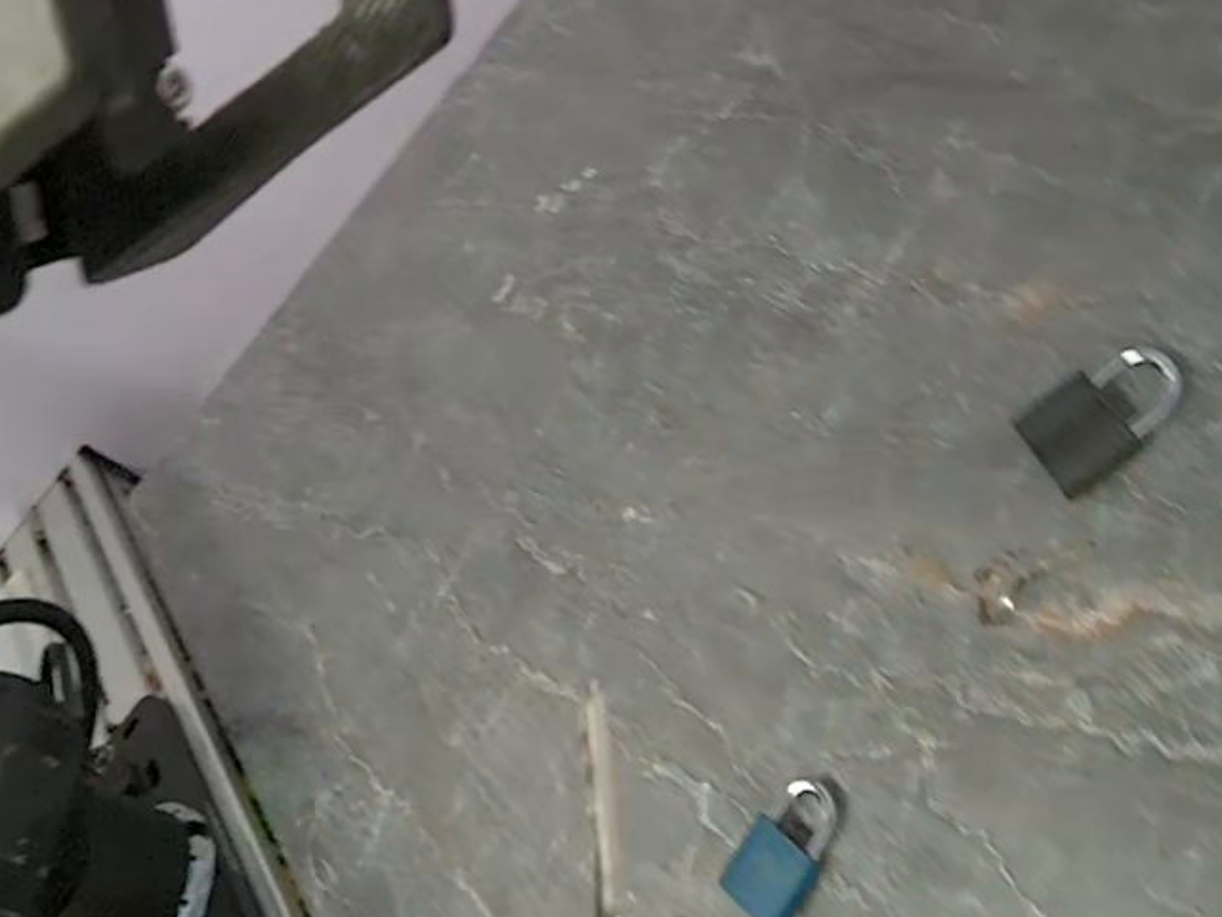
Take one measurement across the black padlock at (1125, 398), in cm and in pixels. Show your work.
Real size ≈ 5.3 cm
Opposite edges: (1042, 461), (1176, 361)
Size in the image = sqrt((1176 - 1042)^2 + (461 - 361)^2) = 167 px
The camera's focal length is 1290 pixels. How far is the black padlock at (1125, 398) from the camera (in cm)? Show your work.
Distance from the camera = focal length * real size / size in the image = 1290 * 5.3 / 167 = 40.9 cm
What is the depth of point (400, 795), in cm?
51.2
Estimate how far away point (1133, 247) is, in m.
0.444
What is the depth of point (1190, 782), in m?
0.350
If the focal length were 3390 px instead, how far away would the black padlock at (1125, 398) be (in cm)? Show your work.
Distance from the camera = focal length * real size / size in the image = 3390 * 5.3 / 167 = 107.6 cm
